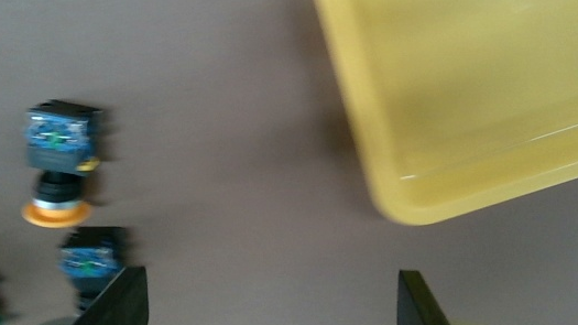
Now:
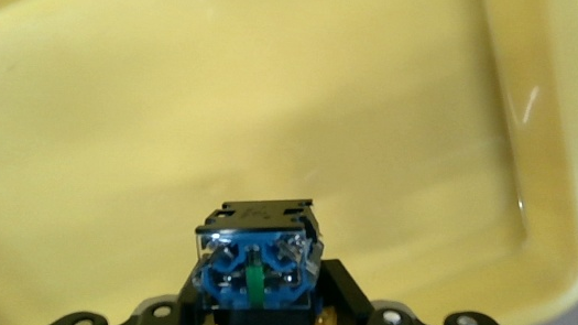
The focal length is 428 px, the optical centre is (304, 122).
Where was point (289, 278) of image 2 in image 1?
moved
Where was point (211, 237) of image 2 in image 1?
moved
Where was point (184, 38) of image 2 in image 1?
out of view
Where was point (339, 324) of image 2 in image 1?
on the gripper
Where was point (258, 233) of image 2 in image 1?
moved
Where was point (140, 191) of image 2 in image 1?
out of view
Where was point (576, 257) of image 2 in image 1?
out of view
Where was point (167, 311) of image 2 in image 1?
on the gripper
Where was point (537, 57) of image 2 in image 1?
out of view
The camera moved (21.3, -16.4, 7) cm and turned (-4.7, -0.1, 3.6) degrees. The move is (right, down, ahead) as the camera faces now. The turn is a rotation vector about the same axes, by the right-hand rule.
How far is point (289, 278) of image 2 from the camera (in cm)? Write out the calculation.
Same point in image 1: it moved, so can't triangulate
Depth by eye ≈ 11.5 cm
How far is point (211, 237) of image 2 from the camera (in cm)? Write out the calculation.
Same point in image 1: it moved, so can't triangulate
Depth by eye ≈ 11.9 cm
